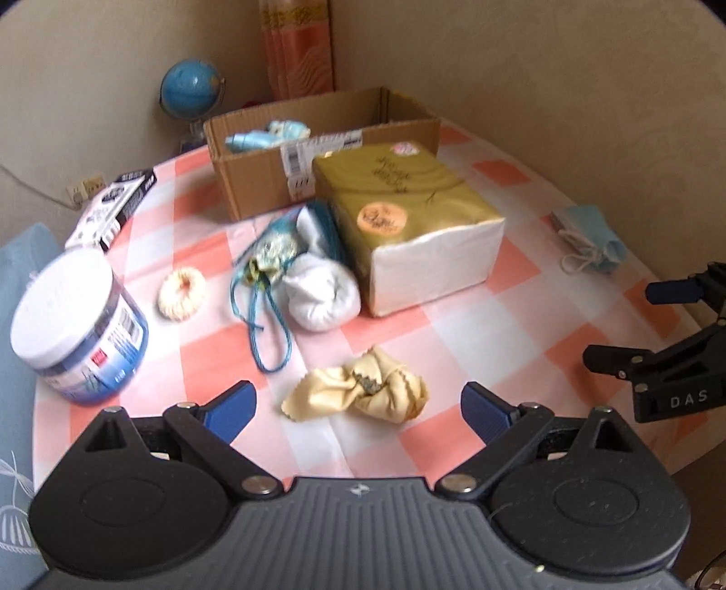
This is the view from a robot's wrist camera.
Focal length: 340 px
The teal drawstring pouch and the white sock ball: which one is nearer to the camera?
[A] the white sock ball
[B] the teal drawstring pouch
A

The open cardboard box and the crumpled yellow cloth: which one is nearer to the camera?
[A] the open cardboard box
[B] the crumpled yellow cloth
B

The gold tissue pack and the black-and-white carton: which one is nearer to the camera?
[A] the black-and-white carton
[B] the gold tissue pack
B

The cream scrunchie and the white-lidded jar: which one is nearer to the camera?
[A] the cream scrunchie
[B] the white-lidded jar
B

I'm about to grab the white sock ball. How wide is it?
[A] 0.080 m
[B] 0.045 m
B

